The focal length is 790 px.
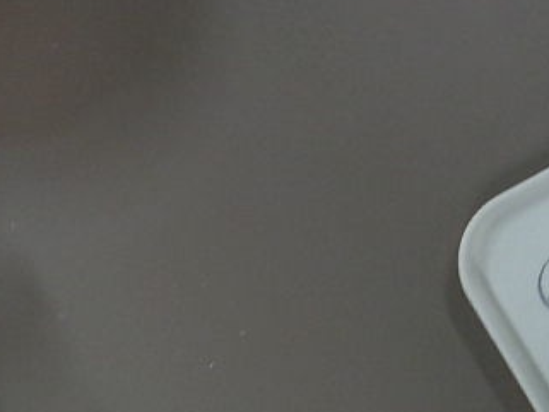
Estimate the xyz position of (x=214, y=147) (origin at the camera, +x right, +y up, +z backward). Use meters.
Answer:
(-0.029, 0.028, -0.387)

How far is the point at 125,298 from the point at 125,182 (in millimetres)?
57

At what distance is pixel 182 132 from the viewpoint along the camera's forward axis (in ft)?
1.279

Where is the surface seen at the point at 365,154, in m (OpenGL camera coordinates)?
(0.043, 0.024, -0.378)

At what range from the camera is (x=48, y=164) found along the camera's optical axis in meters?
0.397

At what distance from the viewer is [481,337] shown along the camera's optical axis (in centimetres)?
36.4

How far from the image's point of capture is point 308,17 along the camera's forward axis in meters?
0.387

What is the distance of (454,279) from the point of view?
1.205ft

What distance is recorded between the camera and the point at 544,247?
14.24 inches

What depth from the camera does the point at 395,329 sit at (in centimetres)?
36.9

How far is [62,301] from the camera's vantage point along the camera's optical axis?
0.390 meters

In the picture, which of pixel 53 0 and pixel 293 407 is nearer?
pixel 293 407

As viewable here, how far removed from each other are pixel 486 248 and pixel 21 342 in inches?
9.05

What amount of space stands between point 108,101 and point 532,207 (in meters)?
0.209

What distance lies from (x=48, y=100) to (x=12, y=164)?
0.037 metres

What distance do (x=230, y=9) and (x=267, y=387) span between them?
18.4cm

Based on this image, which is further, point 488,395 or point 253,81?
point 253,81

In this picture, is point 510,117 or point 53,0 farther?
point 53,0

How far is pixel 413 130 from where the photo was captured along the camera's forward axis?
0.376m

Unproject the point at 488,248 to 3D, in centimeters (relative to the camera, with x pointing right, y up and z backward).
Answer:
(9.8, -2.0, -36.4)

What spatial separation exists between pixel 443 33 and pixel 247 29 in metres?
0.094
